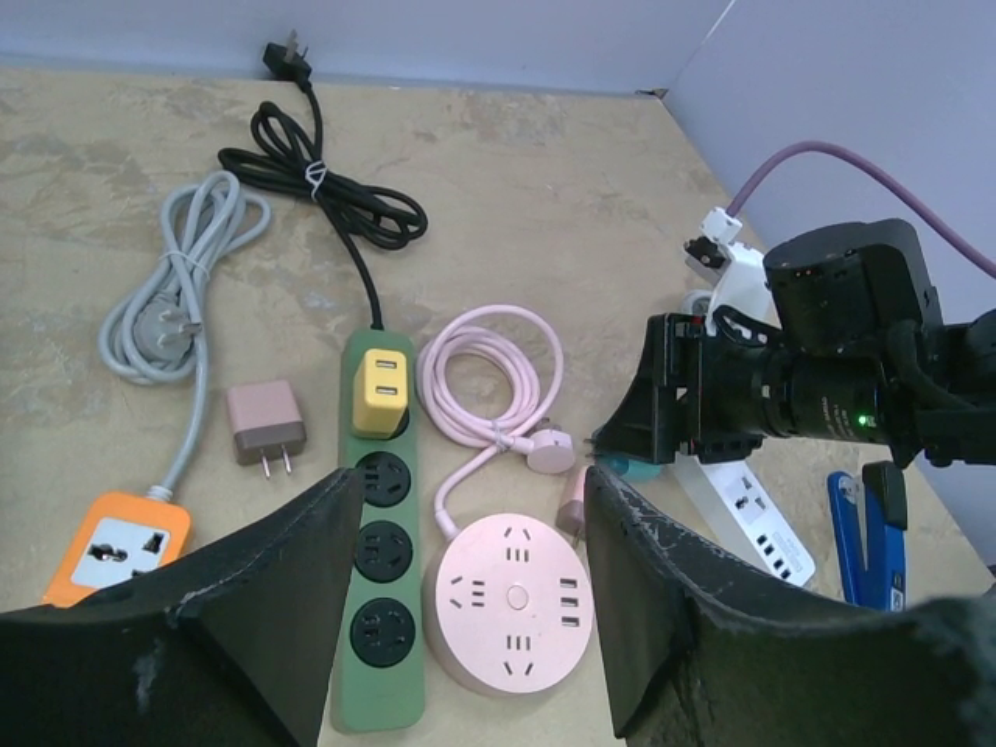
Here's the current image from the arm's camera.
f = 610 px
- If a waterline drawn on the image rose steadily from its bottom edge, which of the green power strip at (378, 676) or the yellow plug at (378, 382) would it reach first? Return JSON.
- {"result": "the green power strip"}
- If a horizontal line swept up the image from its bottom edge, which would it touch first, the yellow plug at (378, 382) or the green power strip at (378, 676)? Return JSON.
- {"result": "the green power strip"}
